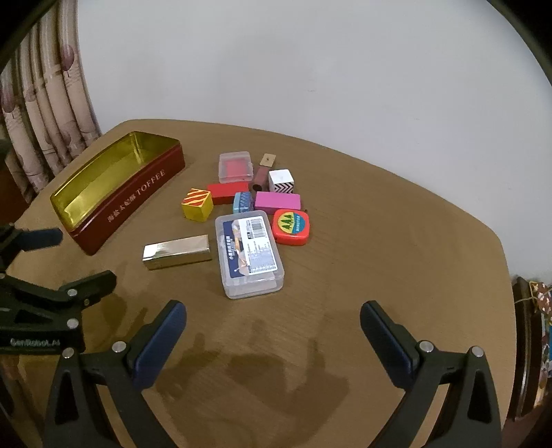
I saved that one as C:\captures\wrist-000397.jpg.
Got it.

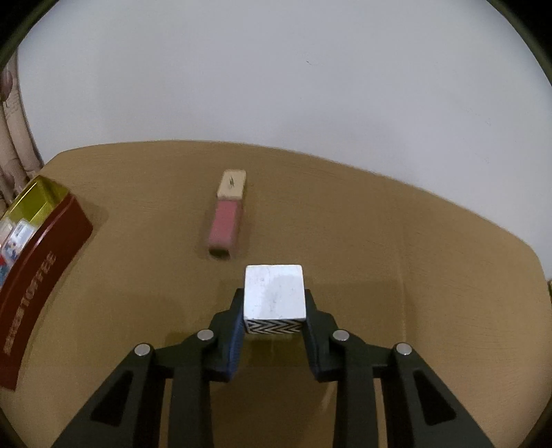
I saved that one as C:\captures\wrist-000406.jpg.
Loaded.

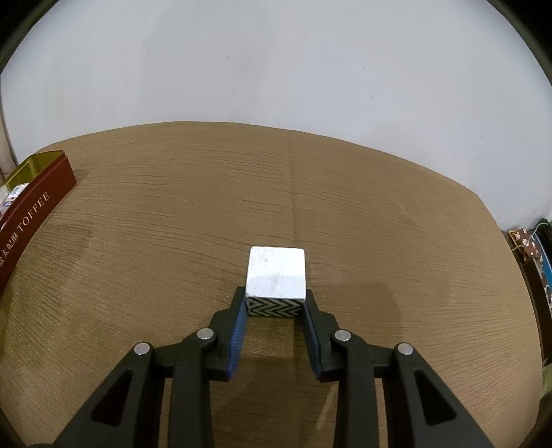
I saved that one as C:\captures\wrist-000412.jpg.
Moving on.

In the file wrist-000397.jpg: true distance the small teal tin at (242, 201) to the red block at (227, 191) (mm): 46
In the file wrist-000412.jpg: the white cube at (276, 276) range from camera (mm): 106
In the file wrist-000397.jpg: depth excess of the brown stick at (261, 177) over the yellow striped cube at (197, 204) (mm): 56
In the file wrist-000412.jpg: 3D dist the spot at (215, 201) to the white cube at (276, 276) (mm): 107
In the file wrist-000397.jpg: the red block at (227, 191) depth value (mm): 290
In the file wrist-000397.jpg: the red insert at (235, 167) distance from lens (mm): 319
